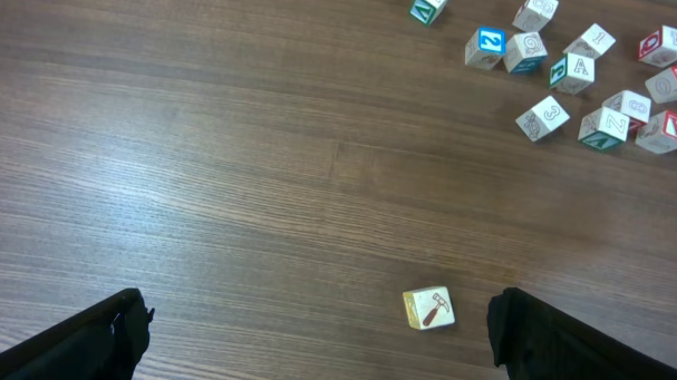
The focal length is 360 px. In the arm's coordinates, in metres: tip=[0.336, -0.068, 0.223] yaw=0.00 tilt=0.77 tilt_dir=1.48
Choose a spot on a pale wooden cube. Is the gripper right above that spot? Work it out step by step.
Pale wooden cube: at (428, 303)
Going straight down, the gripper lands at: (298, 300)
Gap right in the image ≈ 0.107 m
Gap up in the image ≈ -0.002 m
Image right, in the arm's axes = (cos(yaw), sin(yaw)) = (cos(0.00), sin(0.00)) = (1.000, 0.000)
Image up, in the arm's axes = (-sin(yaw), cos(yaw)) = (0.000, 1.000)
Move = gap right * image right + gap up * image up = 0.107 * (1.000, 0.000) + (-0.002) * (0.000, 1.000) = (0.107, -0.002) m
New position = tip + move = (0.336, -0.068) + (0.107, -0.002) = (0.443, -0.070) m
Distance to move = sqrt(0.107^2 + (-0.002)^2) = 0.107 m
Lined up (within 0.02 m)? 0.107 >= 0.02, so no
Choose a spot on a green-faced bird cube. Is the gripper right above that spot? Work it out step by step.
Green-faced bird cube: at (605, 124)
Going straight down, the gripper lands at: (298, 300)
Gap right in the image ≈ 0.305 m
Gap up in the image ≈ 0.173 m
Image right, in the arm's axes = (cos(yaw), sin(yaw)) = (cos(0.00), sin(0.00)) = (1.000, 0.000)
Image up, in the arm's axes = (-sin(yaw), cos(yaw)) = (0.000, 1.000)
Move = gap right * image right + gap up * image up = 0.305 * (1.000, 0.000) + 0.173 * (0.000, 1.000) = (0.305, 0.173) m
New position = tip + move = (0.336, -0.068) + (0.305, 0.173) = (0.641, 0.105) m
Distance to move = sqrt(0.305^2 + 0.173^2) = 0.351 m
Lined up (within 0.02 m)? 0.351 >= 0.02, so no
